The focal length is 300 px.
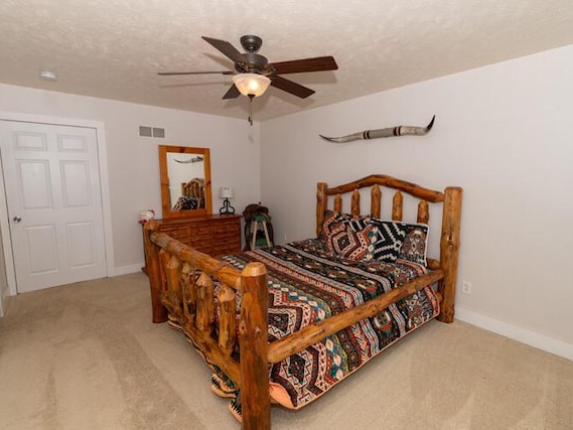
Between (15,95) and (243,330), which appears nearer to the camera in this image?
(243,330)

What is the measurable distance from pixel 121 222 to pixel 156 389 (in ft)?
9.20

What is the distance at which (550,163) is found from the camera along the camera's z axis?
7.48 feet

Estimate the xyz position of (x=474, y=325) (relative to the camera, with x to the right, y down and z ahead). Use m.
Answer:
(1.79, 1.05, 2.77)

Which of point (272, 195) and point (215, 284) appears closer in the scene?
point (215, 284)

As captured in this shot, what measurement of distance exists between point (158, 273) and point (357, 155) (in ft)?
8.56

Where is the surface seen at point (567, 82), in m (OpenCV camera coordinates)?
(2.11, -1.00, 2.17)

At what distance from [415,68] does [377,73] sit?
33 cm

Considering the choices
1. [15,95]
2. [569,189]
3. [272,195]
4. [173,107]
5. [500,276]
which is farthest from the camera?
[272,195]

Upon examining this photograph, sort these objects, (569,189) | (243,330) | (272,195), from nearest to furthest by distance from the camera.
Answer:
(243,330)
(569,189)
(272,195)

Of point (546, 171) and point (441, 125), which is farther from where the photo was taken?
point (441, 125)

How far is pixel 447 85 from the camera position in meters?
2.81

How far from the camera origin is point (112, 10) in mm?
1786

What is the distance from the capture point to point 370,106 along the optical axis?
3.48 metres

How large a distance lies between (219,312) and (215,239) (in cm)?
287

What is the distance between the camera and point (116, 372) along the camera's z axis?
2.18 m

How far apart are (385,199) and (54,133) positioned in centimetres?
401

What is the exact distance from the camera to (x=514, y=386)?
1.98m

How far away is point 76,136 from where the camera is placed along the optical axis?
3759 mm

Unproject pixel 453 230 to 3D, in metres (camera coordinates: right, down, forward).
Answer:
(1.56, 0.14, 2.72)

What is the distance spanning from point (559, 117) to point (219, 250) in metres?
4.16

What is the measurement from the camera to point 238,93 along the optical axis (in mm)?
2343

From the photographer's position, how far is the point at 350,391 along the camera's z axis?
1.97m
